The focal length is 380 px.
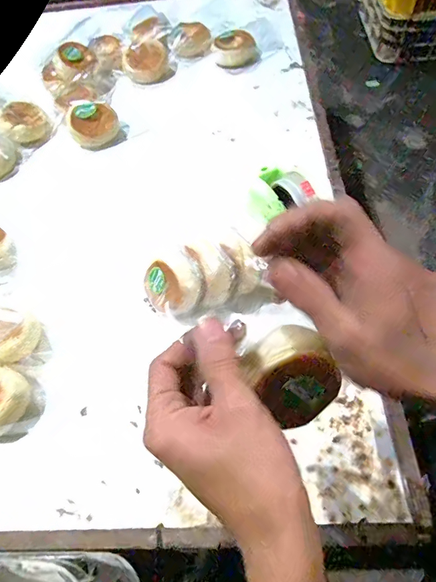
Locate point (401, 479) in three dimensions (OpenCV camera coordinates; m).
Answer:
(0.199, 0.204, 0.411)

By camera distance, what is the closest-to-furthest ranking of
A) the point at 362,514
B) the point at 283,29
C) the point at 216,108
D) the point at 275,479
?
the point at 275,479 → the point at 362,514 → the point at 216,108 → the point at 283,29

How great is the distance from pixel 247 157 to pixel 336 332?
53.8 cm

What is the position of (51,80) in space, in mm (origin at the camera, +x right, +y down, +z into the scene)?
(-351, -445, 801)

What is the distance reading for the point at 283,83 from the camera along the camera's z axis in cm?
79.6

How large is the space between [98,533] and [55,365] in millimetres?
204

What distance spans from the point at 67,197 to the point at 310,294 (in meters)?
0.594

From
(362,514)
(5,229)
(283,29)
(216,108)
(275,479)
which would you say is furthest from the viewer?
(283,29)

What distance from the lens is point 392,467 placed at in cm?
41.8

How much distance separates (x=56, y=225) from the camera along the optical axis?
2.117 ft

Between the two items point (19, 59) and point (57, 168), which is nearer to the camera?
point (57, 168)

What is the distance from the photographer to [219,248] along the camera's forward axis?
1.596ft

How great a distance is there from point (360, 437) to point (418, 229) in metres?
0.723

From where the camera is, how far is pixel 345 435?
43.7 cm

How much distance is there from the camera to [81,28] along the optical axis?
2.944 ft

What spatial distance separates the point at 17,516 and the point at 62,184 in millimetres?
541

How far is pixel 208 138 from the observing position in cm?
72.6

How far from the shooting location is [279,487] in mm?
183

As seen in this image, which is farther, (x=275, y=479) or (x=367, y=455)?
(x=367, y=455)

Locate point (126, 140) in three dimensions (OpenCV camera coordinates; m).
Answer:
(-0.180, -0.297, 0.746)

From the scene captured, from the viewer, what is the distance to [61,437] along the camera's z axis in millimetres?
454

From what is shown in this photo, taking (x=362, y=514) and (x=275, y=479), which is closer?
(x=275, y=479)

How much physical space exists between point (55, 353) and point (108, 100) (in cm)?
55.9
